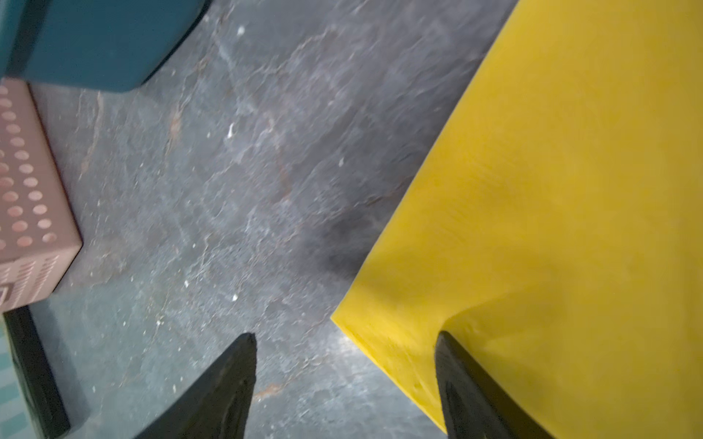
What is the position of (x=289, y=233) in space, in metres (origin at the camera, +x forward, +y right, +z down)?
(0.127, -0.029, 0.011)

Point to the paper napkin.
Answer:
(551,190)

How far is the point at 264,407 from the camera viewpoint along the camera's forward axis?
0.154 meters

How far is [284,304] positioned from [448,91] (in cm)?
12.2

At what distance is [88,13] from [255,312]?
0.153m

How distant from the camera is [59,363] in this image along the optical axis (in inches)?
15.24

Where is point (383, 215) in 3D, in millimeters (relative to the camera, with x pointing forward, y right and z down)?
(102, 16, 2)

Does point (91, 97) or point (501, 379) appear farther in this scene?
point (91, 97)

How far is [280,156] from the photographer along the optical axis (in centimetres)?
12.4

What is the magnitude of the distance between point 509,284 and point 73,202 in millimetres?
398

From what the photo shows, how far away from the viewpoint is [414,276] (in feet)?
0.317

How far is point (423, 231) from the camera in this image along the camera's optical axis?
0.305 ft

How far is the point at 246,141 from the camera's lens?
0.439 feet

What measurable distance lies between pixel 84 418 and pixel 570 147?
60.9 centimetres

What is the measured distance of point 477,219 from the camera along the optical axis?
0.274 ft

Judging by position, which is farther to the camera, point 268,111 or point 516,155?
point 268,111

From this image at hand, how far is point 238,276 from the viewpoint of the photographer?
5.92 inches

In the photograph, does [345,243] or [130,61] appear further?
[130,61]
